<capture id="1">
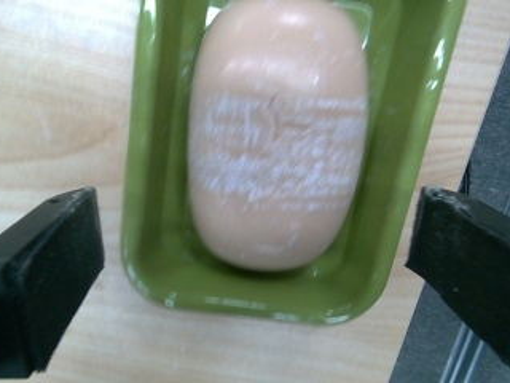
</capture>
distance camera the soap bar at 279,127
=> Its depth is about 93mm.
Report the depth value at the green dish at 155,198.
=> Its depth is about 117mm.
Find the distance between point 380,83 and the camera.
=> About 126mm.
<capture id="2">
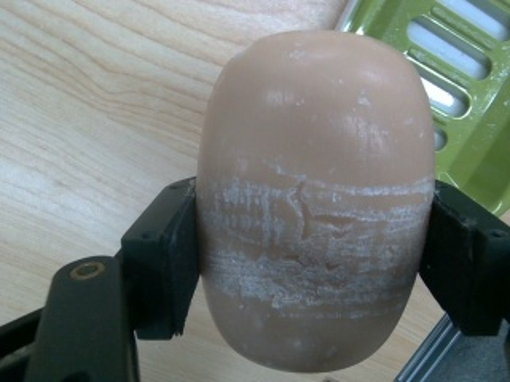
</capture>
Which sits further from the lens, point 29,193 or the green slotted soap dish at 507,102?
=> I'd go with point 29,193.
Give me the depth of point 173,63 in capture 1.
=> Roughly 112mm.
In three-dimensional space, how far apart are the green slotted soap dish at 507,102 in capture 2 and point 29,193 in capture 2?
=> Best guess: 220mm.
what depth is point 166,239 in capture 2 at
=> Looks like 69mm.
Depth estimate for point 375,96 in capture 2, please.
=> Estimated at 65mm.
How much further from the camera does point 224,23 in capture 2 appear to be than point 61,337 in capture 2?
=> About 92mm further away.
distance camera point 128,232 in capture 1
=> Approximately 109mm.
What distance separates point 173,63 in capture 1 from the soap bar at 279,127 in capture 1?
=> My estimate is 46mm.
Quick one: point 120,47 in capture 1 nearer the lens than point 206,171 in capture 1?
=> No.
